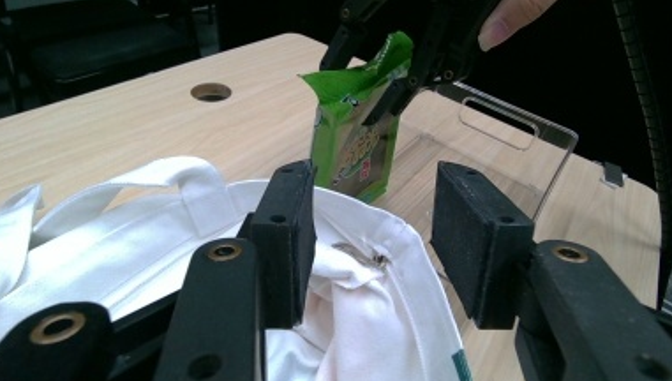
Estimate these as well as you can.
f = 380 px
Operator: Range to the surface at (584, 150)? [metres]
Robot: 1.010
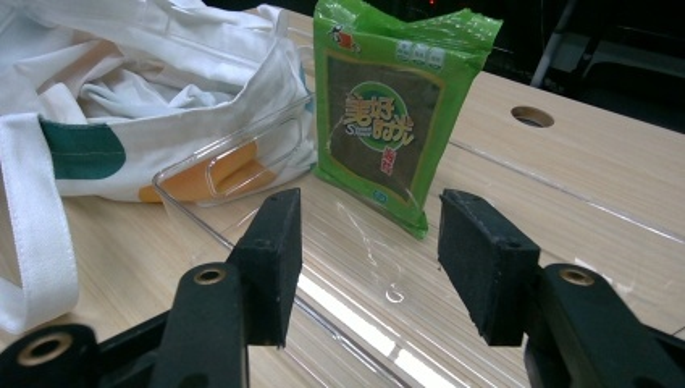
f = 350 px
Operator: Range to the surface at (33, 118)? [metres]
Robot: 0.208
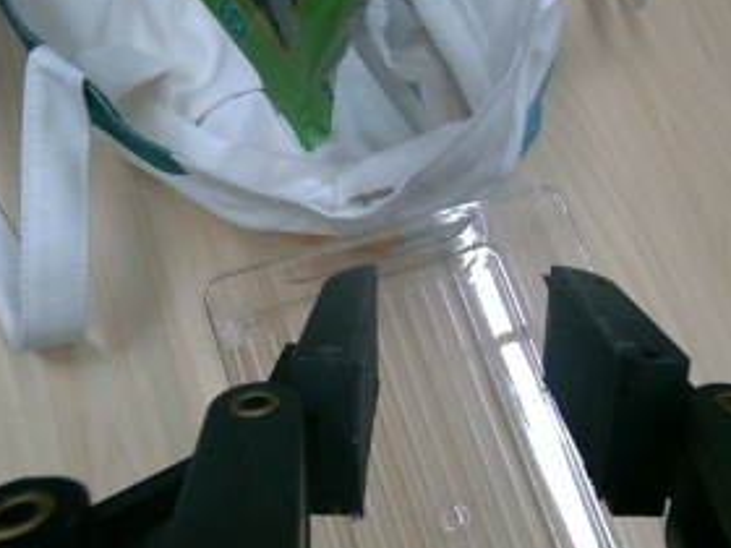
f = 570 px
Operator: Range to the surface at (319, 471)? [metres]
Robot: 0.074
